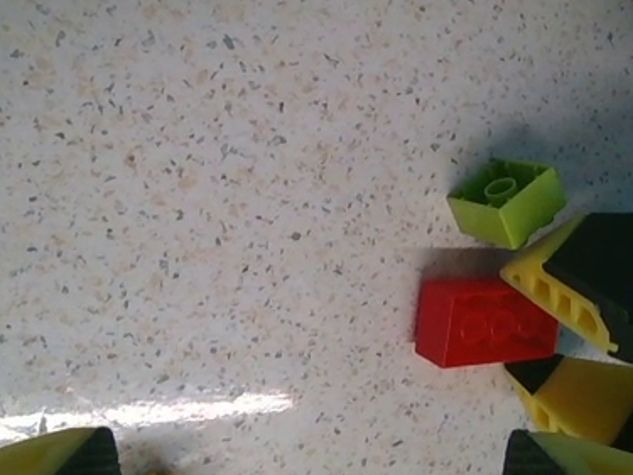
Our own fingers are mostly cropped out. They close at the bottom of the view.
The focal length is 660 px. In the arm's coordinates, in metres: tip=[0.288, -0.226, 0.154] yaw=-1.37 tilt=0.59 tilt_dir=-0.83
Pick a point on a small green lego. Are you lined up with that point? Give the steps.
Small green lego: pixel (507, 202)
Spot straight below the gripper: (98, 257)
Offset right in the image ~ 0.148 m
Offset up in the image ~ 0.012 m
Image right, in the arm's axes = (cos(yaw), sin(yaw)) = (cos(-1.37), sin(-1.37)) = (0.199, -0.980)
Image up, in the arm's axes = (-sin(yaw), cos(yaw)) = (0.980, 0.199)
Move = offset right * image right + offset up * image up = 0.148 * (0.199, -0.980) + 0.012 * (0.980, 0.199) = (0.041, -0.143) m
Target = tip + move = (0.288, -0.226) + (0.041, -0.143) = (0.329, -0.369) m
Distance to move = sqrt(0.041**2 + (-0.143)**2) = 0.149 m
Lined up (within 0.02 m)? 0.149 >= 0.02, so no
